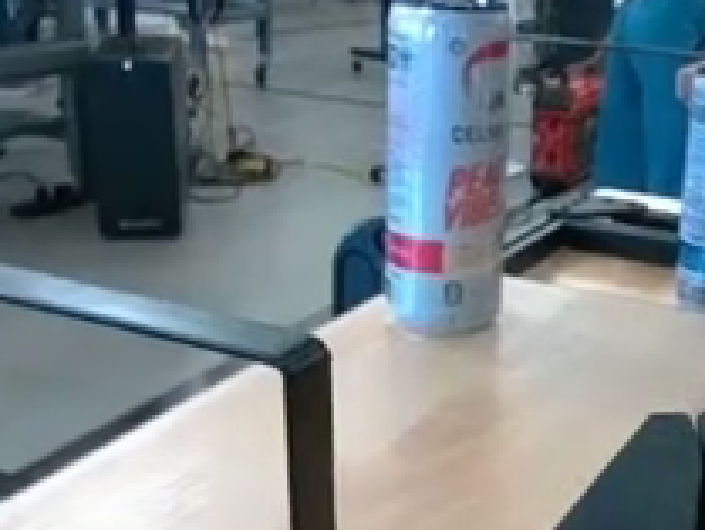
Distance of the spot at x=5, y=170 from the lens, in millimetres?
4275 mm from the camera.
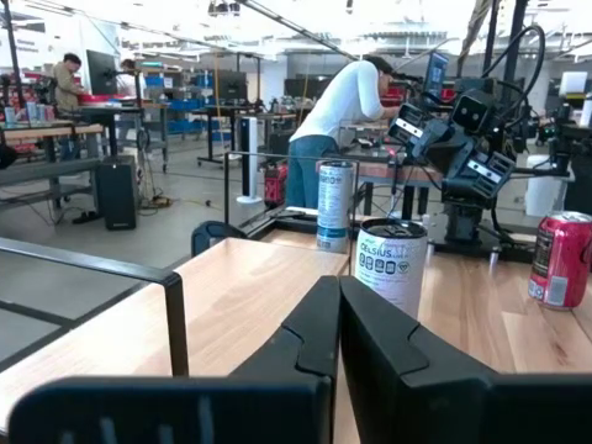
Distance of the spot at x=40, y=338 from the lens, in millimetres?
1904 mm from the camera.
